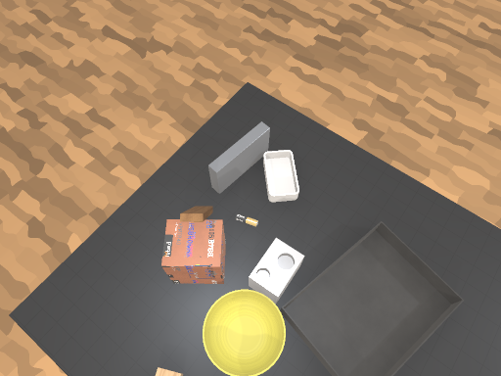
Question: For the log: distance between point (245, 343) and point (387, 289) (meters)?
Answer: 0.311 m

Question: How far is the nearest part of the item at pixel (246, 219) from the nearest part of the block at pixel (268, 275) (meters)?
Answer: 0.063 m

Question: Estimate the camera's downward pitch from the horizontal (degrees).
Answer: 62°

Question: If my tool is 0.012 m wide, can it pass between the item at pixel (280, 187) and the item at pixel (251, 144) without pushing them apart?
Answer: No

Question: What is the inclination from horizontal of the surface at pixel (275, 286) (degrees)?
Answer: 1°

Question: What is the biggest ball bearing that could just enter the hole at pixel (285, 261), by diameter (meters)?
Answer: 0.033 m

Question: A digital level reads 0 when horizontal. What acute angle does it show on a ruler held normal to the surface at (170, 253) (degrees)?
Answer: 90°

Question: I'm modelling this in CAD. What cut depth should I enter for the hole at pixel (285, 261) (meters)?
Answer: 0.014 m

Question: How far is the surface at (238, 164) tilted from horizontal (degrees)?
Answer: 90°

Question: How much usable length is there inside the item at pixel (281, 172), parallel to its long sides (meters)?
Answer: 0.112 m

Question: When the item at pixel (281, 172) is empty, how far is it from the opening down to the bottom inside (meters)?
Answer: 0.027 m

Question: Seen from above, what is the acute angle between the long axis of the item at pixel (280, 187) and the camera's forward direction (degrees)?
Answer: 7°

